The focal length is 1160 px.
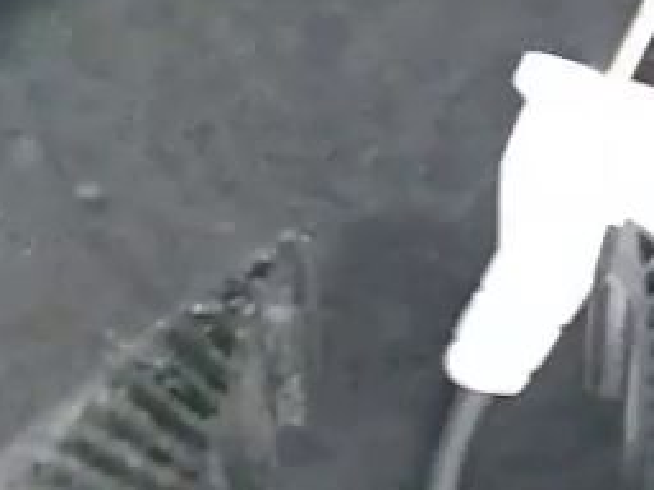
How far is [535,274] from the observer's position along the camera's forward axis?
126 millimetres

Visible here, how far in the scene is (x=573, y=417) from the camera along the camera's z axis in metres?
0.133

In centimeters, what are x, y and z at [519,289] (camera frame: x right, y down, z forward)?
(2.1, 0.5, 12.7)

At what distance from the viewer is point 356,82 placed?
11.9cm

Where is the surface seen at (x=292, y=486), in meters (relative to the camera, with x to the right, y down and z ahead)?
(-0.004, 0.027, 0.137)

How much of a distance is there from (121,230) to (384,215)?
2.8cm

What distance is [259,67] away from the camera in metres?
0.119

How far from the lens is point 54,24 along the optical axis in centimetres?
11.8

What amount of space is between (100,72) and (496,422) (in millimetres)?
58

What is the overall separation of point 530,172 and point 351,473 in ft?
0.134

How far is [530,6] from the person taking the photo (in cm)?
11.6

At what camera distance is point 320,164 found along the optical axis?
0.123 m

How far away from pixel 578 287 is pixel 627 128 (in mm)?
19

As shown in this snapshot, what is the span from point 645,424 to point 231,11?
5.7cm

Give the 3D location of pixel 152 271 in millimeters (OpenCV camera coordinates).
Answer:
(-19, 3, 127)

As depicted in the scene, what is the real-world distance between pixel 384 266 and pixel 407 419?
1.9 centimetres

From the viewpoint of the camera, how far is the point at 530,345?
12.9 centimetres

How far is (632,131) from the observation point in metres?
0.120
